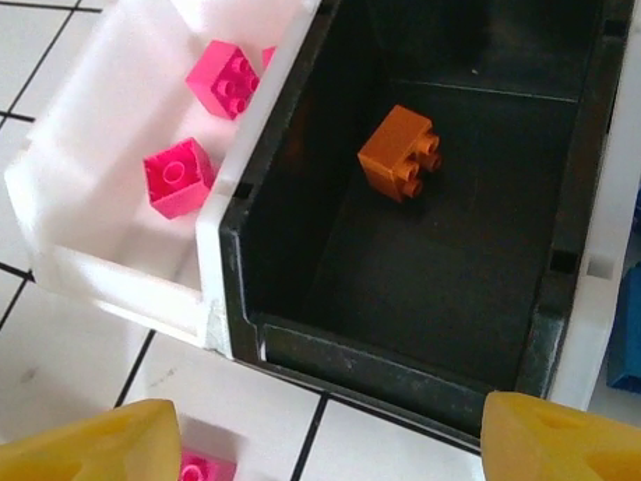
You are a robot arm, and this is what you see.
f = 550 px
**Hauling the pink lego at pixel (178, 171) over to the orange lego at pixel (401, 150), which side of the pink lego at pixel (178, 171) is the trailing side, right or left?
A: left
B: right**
A: left

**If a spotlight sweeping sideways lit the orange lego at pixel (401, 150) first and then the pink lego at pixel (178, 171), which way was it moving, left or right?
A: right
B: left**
B: left

